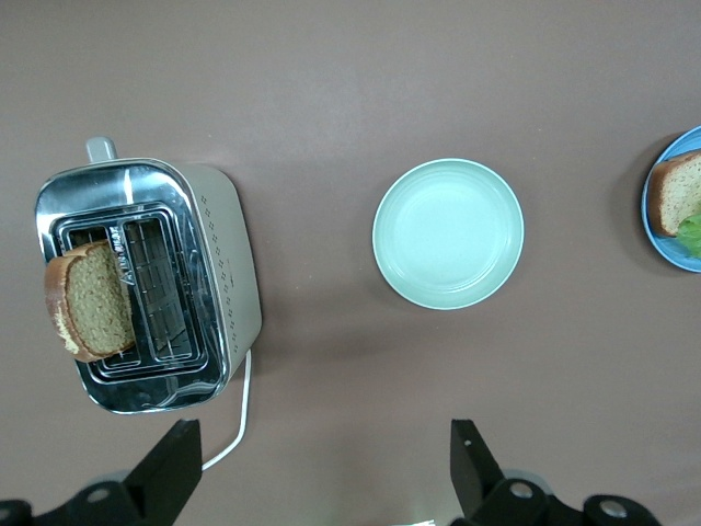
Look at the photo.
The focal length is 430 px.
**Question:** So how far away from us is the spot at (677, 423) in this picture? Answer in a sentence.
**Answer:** The estimated depth of the spot at (677, 423) from the camera is 24.9 inches.

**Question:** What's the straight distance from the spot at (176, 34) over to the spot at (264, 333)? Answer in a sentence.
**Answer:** The spot at (264, 333) lies at a distance from the spot at (176, 34) of about 15.9 inches.

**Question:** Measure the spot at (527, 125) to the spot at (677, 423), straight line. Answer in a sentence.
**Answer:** In the real scene, the spot at (527, 125) and the spot at (677, 423) are separated by 19.7 inches, point to point.

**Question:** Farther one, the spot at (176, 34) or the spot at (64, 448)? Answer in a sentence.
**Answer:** Of the spot at (176, 34) and the spot at (64, 448), the one farther from the camera is the spot at (64, 448).

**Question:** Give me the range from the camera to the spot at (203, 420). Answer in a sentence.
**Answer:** Looking through the camera, the spot at (203, 420) is about 24.6 inches away.

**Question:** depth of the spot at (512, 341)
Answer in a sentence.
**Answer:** The spot at (512, 341) appears at a camera distance of 23.9 inches.

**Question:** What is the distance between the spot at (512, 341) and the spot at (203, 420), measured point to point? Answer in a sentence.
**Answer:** The straight-line distance between the spot at (512, 341) and the spot at (203, 420) is 18.3 inches.

